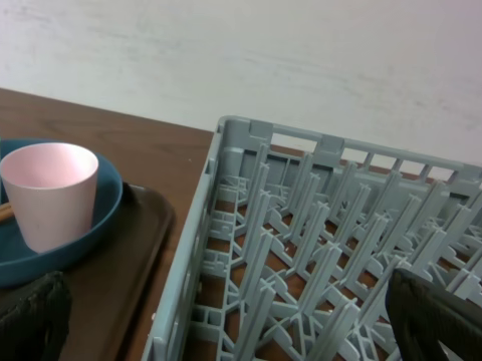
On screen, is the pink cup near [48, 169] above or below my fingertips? above
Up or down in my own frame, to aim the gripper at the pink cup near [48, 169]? down
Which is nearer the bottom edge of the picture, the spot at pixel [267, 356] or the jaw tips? the spot at pixel [267, 356]
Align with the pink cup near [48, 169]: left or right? left
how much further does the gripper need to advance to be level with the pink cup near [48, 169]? about 20.6 cm
